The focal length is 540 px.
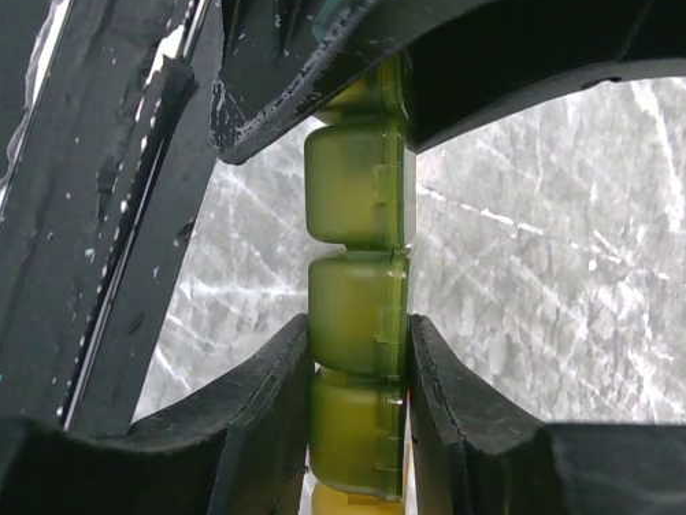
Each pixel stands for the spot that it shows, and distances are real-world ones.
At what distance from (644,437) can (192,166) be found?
32.7cm

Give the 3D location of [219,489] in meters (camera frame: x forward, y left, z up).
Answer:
(0.059, 0.013, -0.025)

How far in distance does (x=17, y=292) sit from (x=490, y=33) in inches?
11.44

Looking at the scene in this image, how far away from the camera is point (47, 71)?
12.15 inches

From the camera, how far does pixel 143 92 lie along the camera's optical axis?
31.9 centimetres

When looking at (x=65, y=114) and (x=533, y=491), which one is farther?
(x=65, y=114)

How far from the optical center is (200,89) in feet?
1.091

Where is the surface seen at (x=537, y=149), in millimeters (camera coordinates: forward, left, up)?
(350, -129, 71)

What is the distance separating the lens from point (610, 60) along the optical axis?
111 mm

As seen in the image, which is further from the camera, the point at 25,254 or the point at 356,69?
the point at 25,254

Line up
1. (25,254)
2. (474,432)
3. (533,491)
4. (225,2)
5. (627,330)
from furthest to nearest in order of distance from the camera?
(627,330) > (25,254) > (225,2) > (474,432) > (533,491)

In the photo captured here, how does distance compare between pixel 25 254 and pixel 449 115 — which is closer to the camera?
pixel 449 115

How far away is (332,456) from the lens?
0.423 feet

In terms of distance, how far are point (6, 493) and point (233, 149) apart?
0.349ft

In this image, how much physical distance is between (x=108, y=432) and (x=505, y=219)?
27.5 centimetres

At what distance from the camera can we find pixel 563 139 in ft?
1.157

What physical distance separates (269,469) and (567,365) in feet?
1.048

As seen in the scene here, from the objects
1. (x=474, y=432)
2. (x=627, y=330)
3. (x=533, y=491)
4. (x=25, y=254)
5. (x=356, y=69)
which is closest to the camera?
(x=533, y=491)

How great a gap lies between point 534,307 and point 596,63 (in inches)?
10.23

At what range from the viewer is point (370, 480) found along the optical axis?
5.01 inches

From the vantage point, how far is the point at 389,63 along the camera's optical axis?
0.117 metres

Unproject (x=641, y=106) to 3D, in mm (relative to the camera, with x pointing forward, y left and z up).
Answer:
(360, -208, 105)

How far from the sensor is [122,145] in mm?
317
